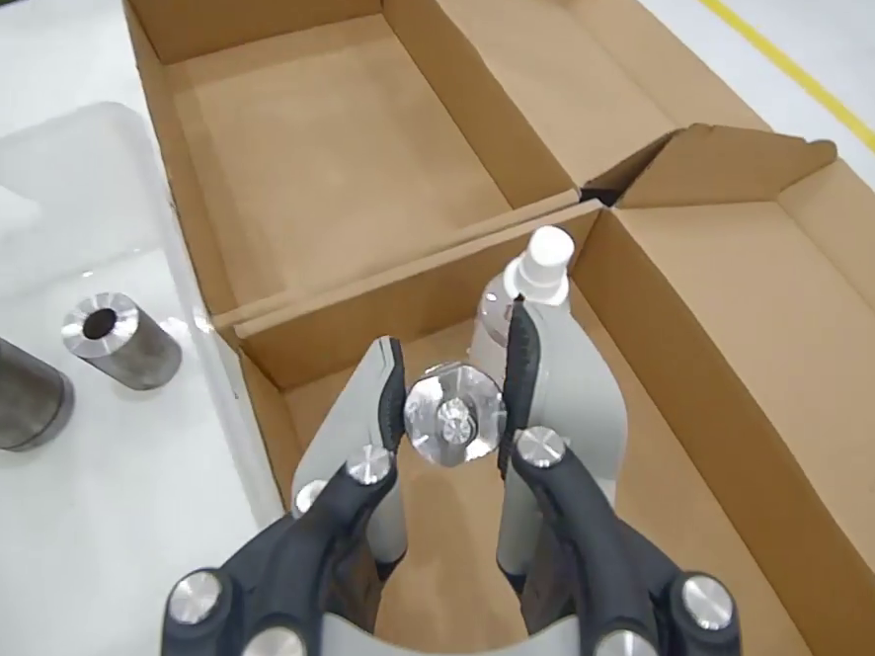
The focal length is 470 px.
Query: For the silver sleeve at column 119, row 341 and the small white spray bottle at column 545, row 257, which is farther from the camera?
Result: the silver sleeve
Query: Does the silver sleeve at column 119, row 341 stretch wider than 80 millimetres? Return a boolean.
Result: false
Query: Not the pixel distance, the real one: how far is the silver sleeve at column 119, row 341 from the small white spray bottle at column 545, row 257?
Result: around 22.0 centimetres
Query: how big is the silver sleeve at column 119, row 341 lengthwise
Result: around 6.2 centimetres
